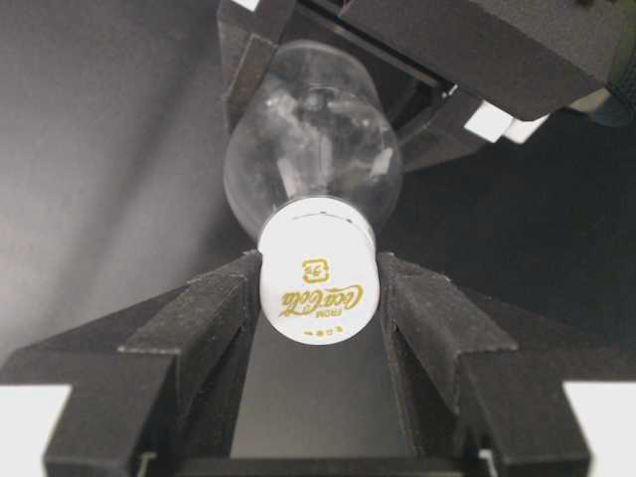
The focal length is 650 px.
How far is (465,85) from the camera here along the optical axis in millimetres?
163

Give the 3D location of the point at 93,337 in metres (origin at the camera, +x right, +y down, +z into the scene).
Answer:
(-0.032, 0.013, 0.094)

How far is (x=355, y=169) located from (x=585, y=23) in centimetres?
8.1

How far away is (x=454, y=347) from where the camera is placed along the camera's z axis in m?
0.09

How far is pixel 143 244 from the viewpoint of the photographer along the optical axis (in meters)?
0.37

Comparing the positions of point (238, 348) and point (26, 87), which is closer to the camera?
point (238, 348)

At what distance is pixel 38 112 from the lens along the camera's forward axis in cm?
33.9

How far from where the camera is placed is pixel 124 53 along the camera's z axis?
0.33 metres

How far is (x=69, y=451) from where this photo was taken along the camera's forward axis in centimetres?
7.8

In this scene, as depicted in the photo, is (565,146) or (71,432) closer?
(71,432)

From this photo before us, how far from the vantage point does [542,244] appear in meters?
0.38

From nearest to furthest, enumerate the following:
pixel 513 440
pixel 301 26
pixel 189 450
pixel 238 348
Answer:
pixel 513 440 → pixel 189 450 → pixel 238 348 → pixel 301 26

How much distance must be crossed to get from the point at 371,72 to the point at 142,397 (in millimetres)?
276

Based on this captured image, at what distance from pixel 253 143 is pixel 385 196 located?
0.153 ft

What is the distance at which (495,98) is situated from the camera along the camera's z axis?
163mm

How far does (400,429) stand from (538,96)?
0.32 metres

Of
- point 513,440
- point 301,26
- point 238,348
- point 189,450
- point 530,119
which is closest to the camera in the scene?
point 513,440

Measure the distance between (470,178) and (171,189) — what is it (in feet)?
0.54

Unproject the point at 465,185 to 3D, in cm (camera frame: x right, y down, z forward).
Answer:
(8.4, -3.5, 36.0)

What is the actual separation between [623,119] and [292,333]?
265mm

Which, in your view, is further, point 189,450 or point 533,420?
point 189,450

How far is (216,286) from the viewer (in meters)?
0.12

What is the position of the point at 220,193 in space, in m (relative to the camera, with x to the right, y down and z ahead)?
(-0.052, -0.031, 0.359)
